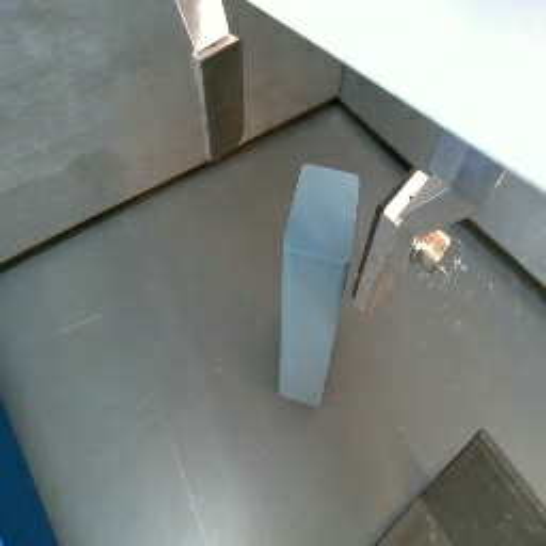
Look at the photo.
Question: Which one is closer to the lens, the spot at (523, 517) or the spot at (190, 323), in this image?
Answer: Closer: the spot at (523, 517)

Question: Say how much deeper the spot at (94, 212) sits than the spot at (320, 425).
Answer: The gap is 7.5 centimeters.

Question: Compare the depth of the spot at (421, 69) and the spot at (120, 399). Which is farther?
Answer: That's the spot at (120, 399).

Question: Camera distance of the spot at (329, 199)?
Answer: 13.9 centimeters or so.

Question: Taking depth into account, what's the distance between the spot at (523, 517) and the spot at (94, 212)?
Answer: Around 30.4 centimeters, point to point.

